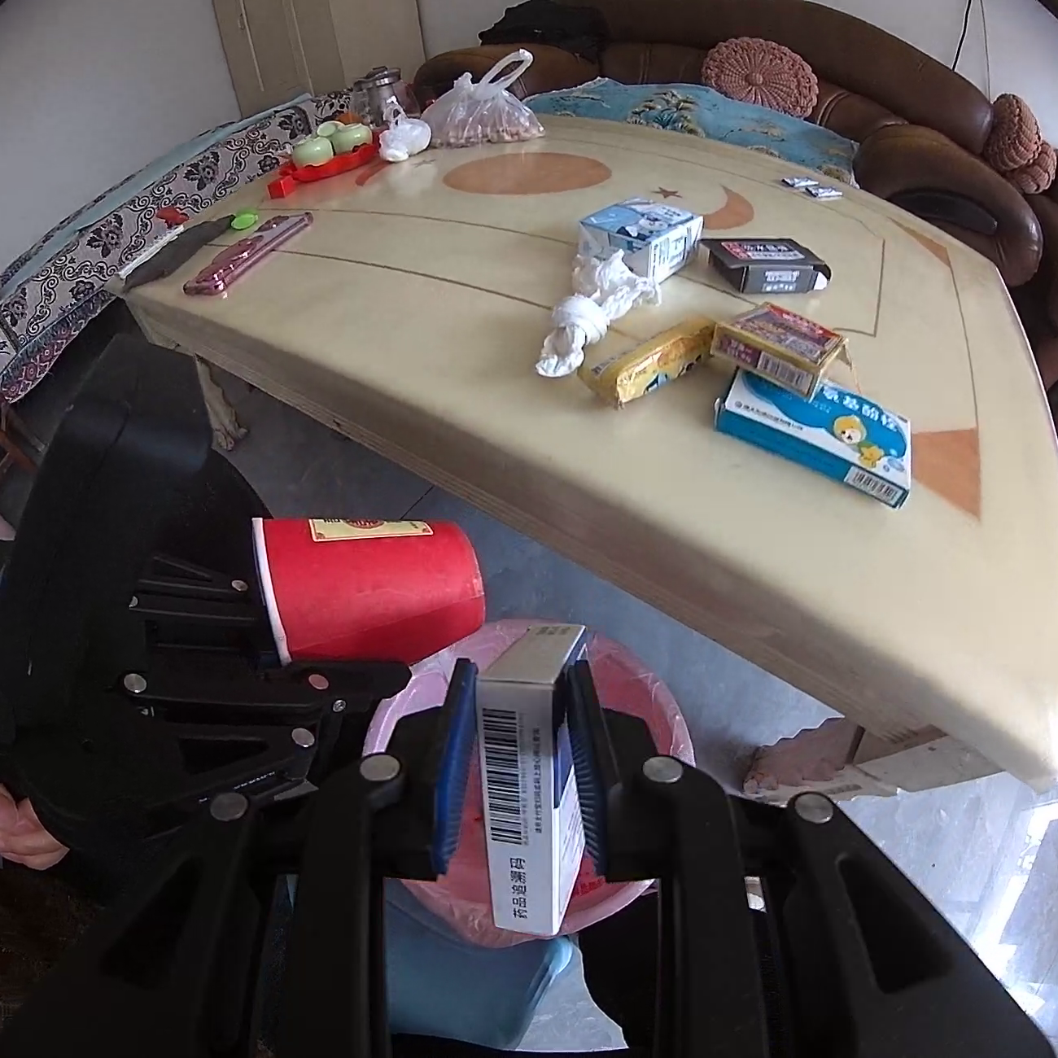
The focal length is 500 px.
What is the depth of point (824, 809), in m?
0.062
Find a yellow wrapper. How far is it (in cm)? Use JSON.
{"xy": [670, 354], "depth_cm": 24.9}
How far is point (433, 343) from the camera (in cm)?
30.8
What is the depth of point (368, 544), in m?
0.186
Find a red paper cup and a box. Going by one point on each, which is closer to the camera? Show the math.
Red paper cup: pixel (348, 589), depth ≈ 17.4 cm
Box: pixel (841, 435), depth ≈ 21.7 cm
Comparison: 17.4 < 21.7
Closer to the camera: red paper cup
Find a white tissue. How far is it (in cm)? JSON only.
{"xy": [606, 288], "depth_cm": 29.4}
